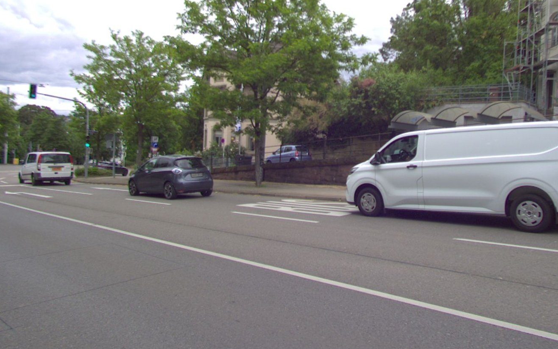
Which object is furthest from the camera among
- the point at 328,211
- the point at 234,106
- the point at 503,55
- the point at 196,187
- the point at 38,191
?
the point at 503,55

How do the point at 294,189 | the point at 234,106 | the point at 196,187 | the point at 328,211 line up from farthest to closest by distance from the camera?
the point at 234,106 > the point at 294,189 > the point at 196,187 > the point at 328,211

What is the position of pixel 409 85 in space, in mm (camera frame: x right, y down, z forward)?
(7833, -5187, 24677)

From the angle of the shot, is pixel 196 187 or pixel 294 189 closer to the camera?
pixel 196 187

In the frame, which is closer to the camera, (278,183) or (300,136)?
(278,183)

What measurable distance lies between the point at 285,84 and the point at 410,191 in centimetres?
908

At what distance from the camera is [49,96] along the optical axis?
30643 mm

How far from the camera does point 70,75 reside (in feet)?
83.6

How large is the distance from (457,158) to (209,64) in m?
13.8

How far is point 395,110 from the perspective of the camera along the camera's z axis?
24792 millimetres

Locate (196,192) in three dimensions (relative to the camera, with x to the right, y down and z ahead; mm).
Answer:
(-2799, 574, 14882)

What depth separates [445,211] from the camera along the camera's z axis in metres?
8.55

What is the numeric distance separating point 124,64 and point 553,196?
23.0 m

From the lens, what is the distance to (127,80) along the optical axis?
93.5 ft

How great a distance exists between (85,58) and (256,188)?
14036mm

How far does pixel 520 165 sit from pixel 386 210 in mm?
3013

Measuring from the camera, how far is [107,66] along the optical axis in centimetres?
2544

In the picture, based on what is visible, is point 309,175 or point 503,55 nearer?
point 309,175

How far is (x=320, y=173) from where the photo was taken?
763 inches

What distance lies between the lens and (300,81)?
19241mm

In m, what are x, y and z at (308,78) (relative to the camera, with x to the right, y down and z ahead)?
(1.38, -4.31, 19.38)

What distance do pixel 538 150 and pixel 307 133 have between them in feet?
79.9

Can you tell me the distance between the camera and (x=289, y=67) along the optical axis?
17567mm
